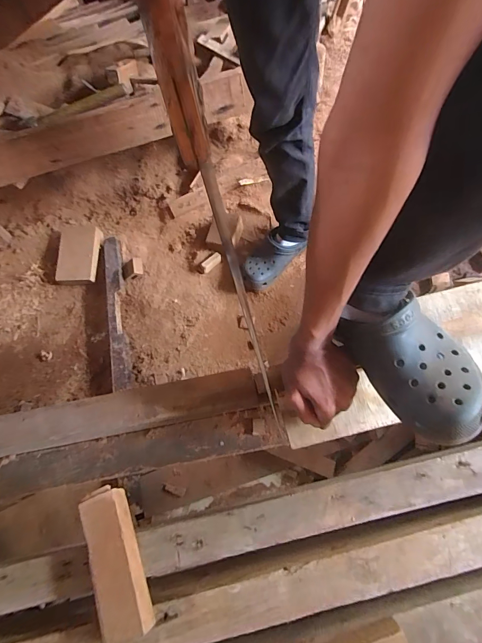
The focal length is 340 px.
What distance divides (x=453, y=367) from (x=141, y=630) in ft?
1.51

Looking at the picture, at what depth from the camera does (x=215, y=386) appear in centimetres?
52.7

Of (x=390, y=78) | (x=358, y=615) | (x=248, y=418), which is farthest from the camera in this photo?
(x=248, y=418)

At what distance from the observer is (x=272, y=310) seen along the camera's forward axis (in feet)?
3.37

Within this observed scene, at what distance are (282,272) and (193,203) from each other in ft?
1.29

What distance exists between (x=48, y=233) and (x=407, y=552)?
4.202 feet

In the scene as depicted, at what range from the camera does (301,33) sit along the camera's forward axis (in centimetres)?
51.1

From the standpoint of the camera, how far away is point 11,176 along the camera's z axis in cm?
93.4

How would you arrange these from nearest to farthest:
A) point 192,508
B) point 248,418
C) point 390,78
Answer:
1. point 390,78
2. point 248,418
3. point 192,508

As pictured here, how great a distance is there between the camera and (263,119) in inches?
24.81

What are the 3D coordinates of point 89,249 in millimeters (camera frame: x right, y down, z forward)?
(-486, -233, 1115)

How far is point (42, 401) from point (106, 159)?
889 millimetres

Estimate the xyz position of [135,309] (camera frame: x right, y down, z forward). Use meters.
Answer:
(-0.327, -0.039, 1.079)

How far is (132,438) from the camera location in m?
0.61

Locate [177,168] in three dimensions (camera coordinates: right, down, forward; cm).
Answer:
(-23.2, -56.4, 126.4)

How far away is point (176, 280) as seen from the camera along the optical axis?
1.09 meters

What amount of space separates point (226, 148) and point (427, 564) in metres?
1.32

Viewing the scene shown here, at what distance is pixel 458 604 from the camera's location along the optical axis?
402 millimetres

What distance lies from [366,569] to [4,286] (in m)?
1.25

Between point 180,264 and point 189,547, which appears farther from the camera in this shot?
point 180,264

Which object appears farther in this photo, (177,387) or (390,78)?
(177,387)

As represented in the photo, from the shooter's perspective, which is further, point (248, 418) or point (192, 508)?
point (192, 508)

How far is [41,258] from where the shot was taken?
1.17 m
